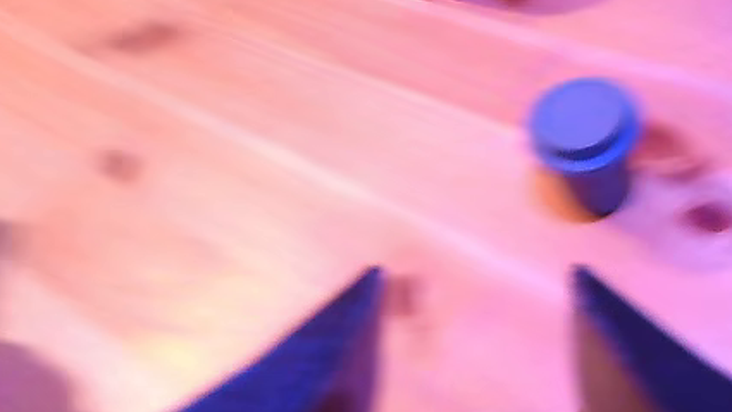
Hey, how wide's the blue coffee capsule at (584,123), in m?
0.039 meters
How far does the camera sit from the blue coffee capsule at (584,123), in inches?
9.6 inches
